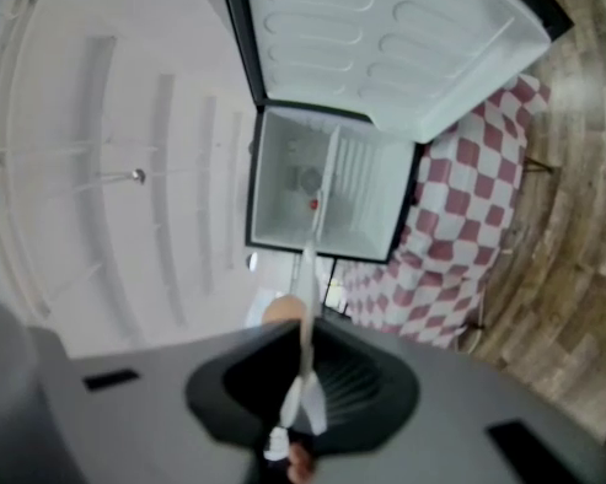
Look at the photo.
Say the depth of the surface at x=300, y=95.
32.4 centimeters
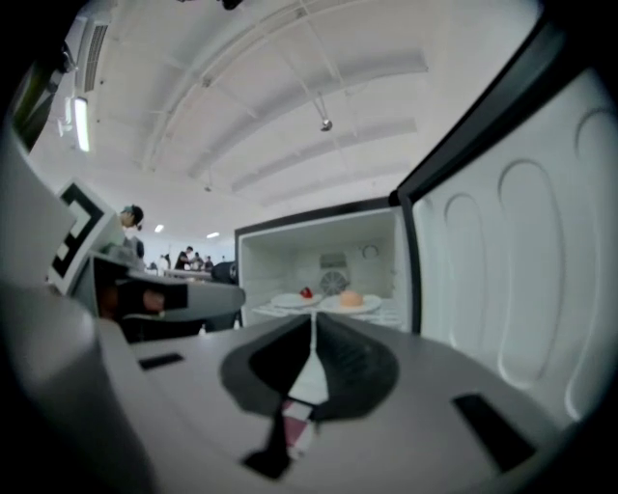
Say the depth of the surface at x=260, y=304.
38.3 centimeters
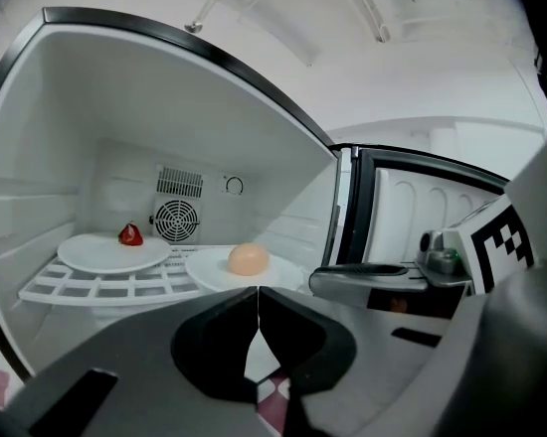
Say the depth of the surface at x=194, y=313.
6.0 centimeters
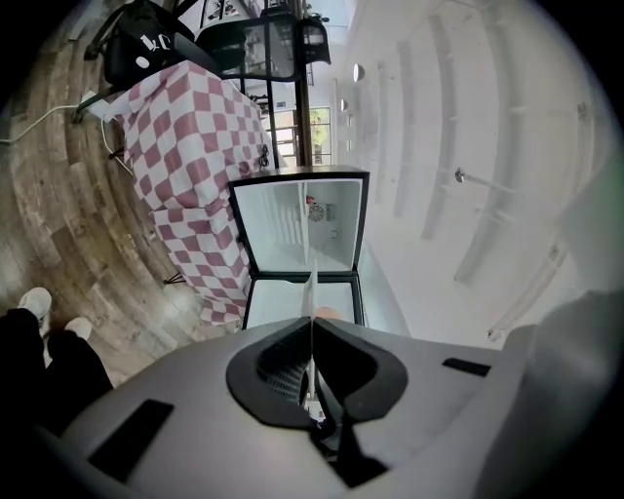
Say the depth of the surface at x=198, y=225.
41.1 centimeters
